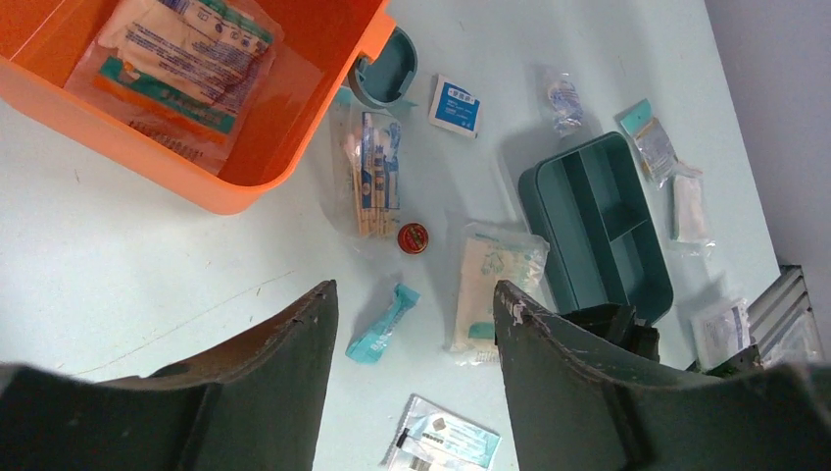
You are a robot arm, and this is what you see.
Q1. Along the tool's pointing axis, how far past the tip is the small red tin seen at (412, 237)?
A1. About 5.6 inches, forward only.

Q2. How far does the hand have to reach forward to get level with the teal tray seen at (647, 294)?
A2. Roughly 7.3 inches.

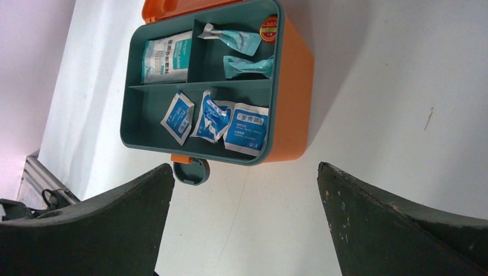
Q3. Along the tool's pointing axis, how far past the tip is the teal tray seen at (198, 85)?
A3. About 5.2 inches, forward only.

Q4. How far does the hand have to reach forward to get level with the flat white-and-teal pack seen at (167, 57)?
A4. Roughly 7.4 inches.

